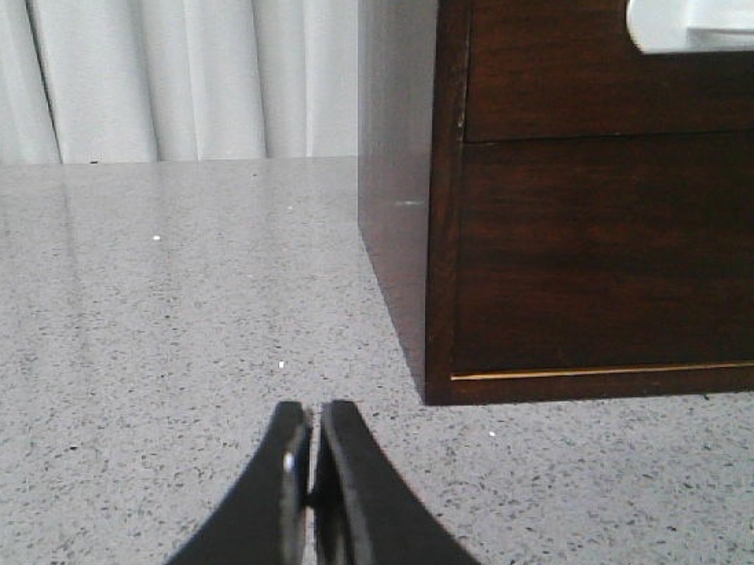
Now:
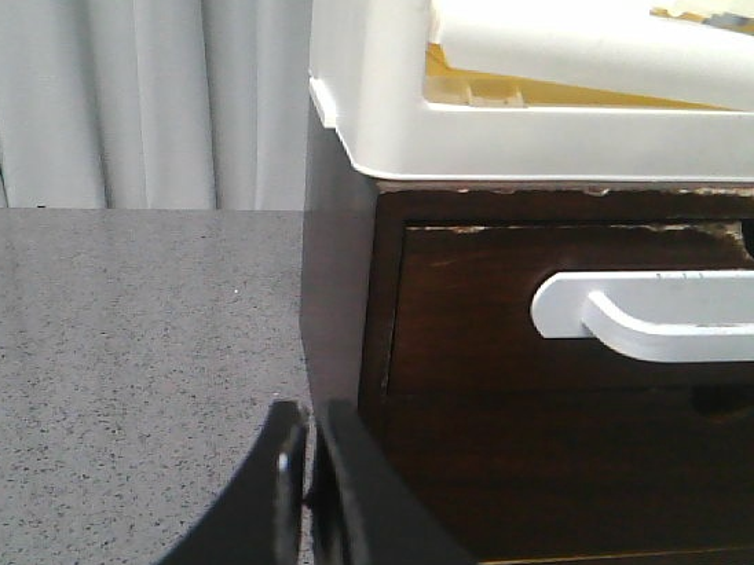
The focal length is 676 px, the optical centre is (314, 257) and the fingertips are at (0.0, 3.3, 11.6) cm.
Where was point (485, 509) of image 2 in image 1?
[582, 297]
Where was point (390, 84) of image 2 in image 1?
out of view
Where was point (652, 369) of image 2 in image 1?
out of view
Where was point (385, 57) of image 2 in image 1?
out of view
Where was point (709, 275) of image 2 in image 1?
out of view
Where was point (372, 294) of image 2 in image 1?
[443, 5]
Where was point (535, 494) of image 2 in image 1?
[642, 276]
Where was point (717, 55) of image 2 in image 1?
out of view
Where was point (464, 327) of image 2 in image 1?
[549, 46]
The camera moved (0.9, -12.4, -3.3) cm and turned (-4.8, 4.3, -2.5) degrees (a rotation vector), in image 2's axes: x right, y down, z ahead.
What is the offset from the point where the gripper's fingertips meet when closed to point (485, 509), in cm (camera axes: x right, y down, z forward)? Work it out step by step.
Match in image 1: (582, 297)
Lens distortion: small
With the camera's turn undone = (582, 297) rotated by (4.8, -4.3, 2.5) degrees = (524, 250)
Shift in y = 250 - 509 = -259 px
Pixels from centre = 250 - 257 = -7 px
Depth = (focal length · move down - pixels from centre · move ahead) / shift = (676 · (-12.4) - (-7) · (-3.3)) / (-259) = (-8382.4 - 23.1) / (-259) = -8405.5 / (-259) = 32.5 cm
Right of the camera = (x - centre x) · depth / focal length = (485 - 314) · 32.5 / 676 = 8.2 cm
Down from the camera = (y - centre y) · depth / focal length = (509 - 257) · 32.5 / 676 = 12.1 cm
Offset = (right, down, depth) - fingertips = (8.2, 12.1, 32.5) - (0.0, 3.3, 11.6) = (8.2, 8.8, 20.9) cm
Would closing now pinch that exact spot? no
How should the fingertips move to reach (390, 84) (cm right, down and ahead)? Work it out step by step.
Match in image 1: out of view, so can't triangulate
Depth ≈ 25.1 cm
Right of the camera = (x - centre x) · depth / focal length = (390 - 314) · 25.1 / 676 = 2.8 cm
Down from the camera = (y - centre y) · depth / focal length = (84 - 257) · 25.1 / 676 = -6.4 cm
Offset = (right, down, depth) - fingertips = (2.8, -6.4, 25.1) - (0.0, 3.3, 11.6) = (2.8, -9.7, 13.5) cm
Would closing now pinch that exact spot? no
